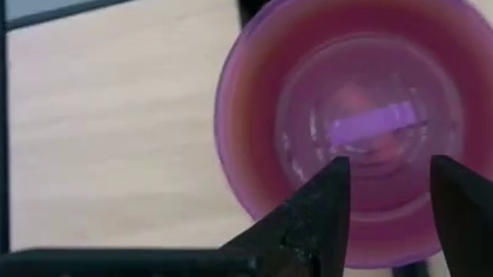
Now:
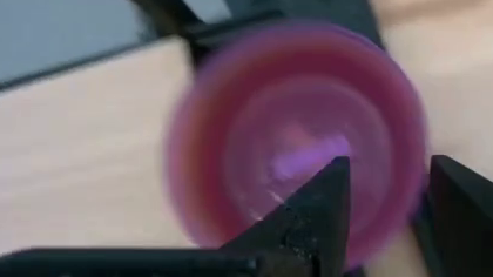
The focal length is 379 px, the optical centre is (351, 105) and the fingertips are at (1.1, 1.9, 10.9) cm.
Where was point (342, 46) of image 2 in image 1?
out of view
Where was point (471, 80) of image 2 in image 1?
out of view
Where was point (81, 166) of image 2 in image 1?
[122, 112]
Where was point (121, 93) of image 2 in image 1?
[166, 36]
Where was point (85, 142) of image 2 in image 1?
[126, 87]
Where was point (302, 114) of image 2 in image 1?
[364, 75]
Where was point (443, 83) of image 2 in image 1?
out of view
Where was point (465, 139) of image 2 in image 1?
out of view
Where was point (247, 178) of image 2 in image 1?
[300, 143]
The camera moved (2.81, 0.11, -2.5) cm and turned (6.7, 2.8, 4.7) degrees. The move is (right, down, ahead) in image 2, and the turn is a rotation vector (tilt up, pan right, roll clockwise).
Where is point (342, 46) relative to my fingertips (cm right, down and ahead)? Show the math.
Same point in image 1: out of view, so can't triangulate
Depth by eye ~ 19.3 cm
Right of the camera = (x - centre x) * depth / focal length = (342 - 351) * 19.3 / 379 = -0.5 cm
Down from the camera = (y - centre y) * depth / focal length = (46 - 105) * 19.3 / 379 = -3.0 cm
From the fingertips = (right, down, depth) - fingertips = (-0.5, -3.0, 19.3) - (1.1, 1.9, 10.9) = (-1.6, -4.9, 8.4) cm
Would closing now pinch that exact spot? no
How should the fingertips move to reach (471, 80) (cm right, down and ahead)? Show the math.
Same point in image 1: out of view, so can't triangulate
Depth by eye ~ 25.4 cm
Right of the camera = (x - centre x) * depth / focal length = (471 - 351) * 25.4 / 379 = 8.0 cm
Down from the camera = (y - centre y) * depth / focal length = (80 - 105) * 25.4 / 379 = -1.7 cm
From the fingertips = (right, down, depth) - fingertips = (8.0, -1.7, 25.4) - (1.1, 1.9, 10.9) = (6.9, -3.6, 14.5) cm
Would closing now pinch that exact spot? no
